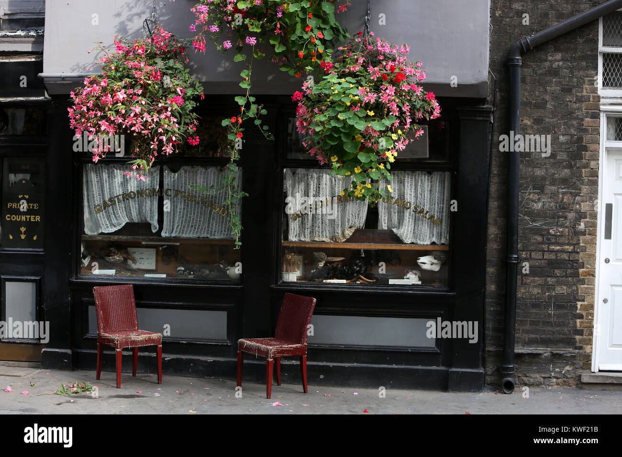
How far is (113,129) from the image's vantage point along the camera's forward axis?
5.84 metres

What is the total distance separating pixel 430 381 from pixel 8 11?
21.7 ft

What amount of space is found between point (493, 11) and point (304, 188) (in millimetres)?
2860

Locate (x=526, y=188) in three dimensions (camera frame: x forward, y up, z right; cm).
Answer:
(684, 44, 238)

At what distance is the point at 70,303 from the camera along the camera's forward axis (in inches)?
282

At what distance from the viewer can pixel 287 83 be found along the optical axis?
6551mm

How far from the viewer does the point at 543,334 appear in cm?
684

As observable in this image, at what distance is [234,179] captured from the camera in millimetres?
7055

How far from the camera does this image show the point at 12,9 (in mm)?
7492

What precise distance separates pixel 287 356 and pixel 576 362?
323 centimetres

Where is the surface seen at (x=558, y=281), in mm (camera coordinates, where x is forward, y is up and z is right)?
(6832, -590, 2732)

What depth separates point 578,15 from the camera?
6.67m

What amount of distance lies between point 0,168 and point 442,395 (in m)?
5.78

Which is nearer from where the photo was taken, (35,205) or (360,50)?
(360,50)

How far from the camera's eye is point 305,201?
7059 millimetres

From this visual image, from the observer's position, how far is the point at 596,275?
692cm

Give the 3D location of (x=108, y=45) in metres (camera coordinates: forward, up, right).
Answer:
(6.80, 2.02, -2.23)

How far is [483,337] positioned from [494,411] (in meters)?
0.94

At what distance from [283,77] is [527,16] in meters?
2.78

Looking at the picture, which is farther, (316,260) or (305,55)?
(316,260)

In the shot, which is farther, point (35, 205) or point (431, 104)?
point (35, 205)
